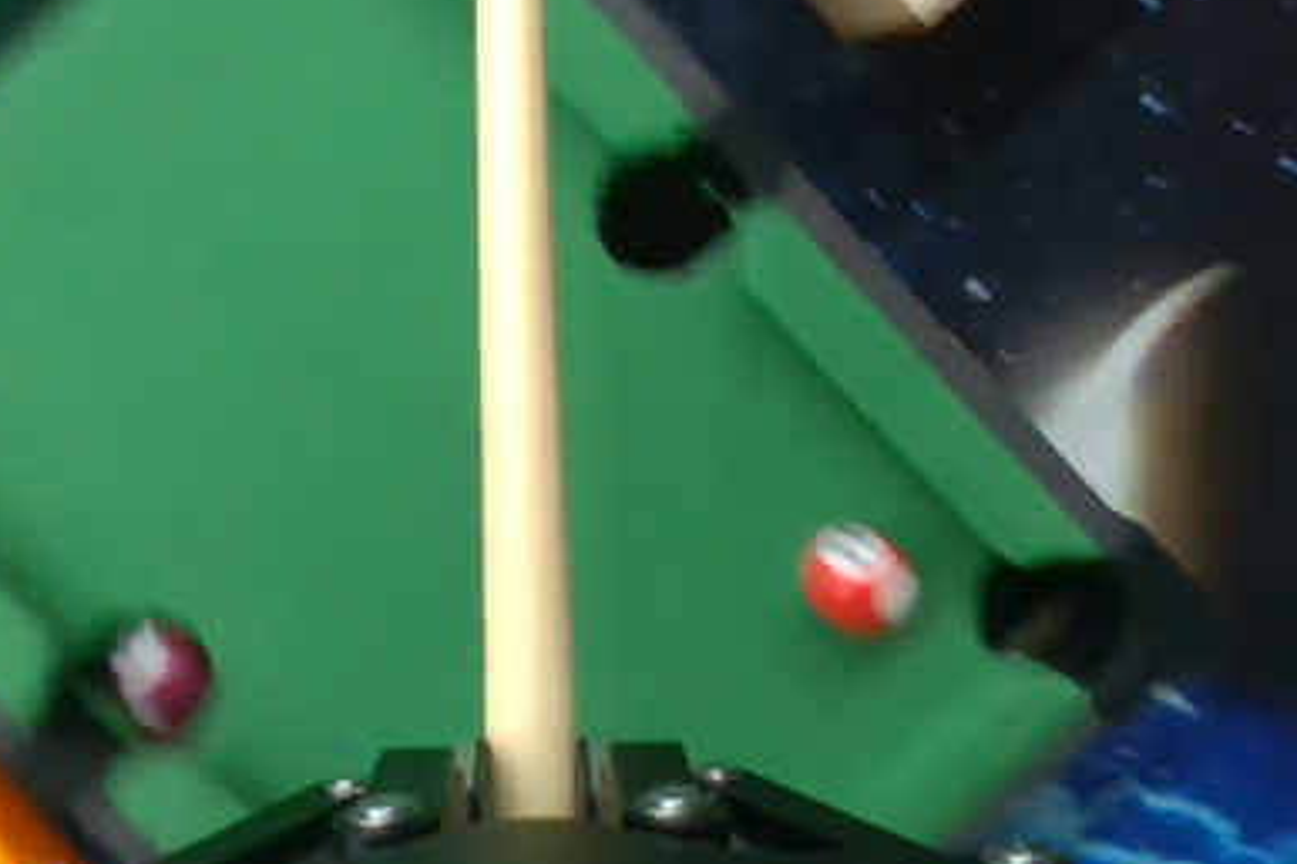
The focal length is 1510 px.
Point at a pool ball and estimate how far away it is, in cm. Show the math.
Position in the image: (858, 579)
Edges: (815, 538), (901, 624)
Span in the image = √((901 - 815)² + (624 - 538)²) = 122 px
True span ≈ 2.9 cm
Distance from the camera = focal length · true span / span in the image = 1510 · 2.9 / 122 = 35.9 cm
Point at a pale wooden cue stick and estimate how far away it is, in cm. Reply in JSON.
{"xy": [529, 684], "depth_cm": 16.4}
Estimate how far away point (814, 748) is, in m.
0.38
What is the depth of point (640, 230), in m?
0.37
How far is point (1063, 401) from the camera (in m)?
0.44
